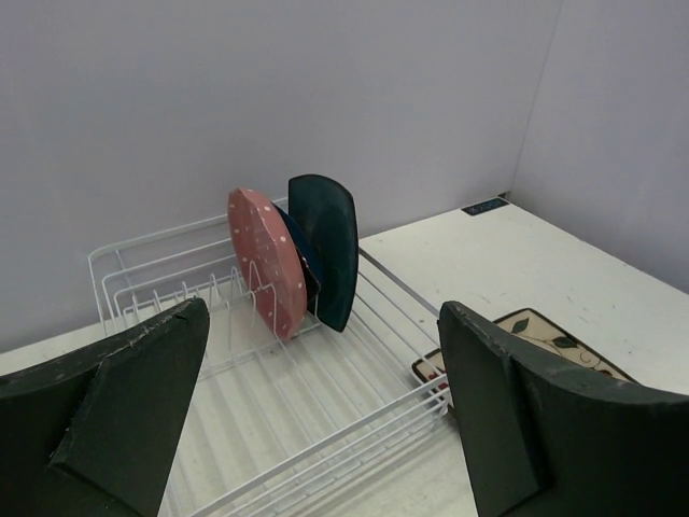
Input: As the frame is displayed, does the teal plate at [321, 205] sit down or up from the dish rack at [287, 419]? Format: JSON
Output: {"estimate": "up"}
Input: can you tell me if the dish rack at [287, 419] is down or up from the pink plate at [264, 247] in the picture? Format: JSON
Output: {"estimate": "down"}
Input: Assume the gripper stays where it is. Does the pink plate at [264, 247] need to move right to align with it? Format: JSON
Output: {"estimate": true}
Input: Would the fingertips overshoot the pink plate at [264, 247] if the gripper advanced 550 millimeters? Format: JSON
Output: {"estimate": true}
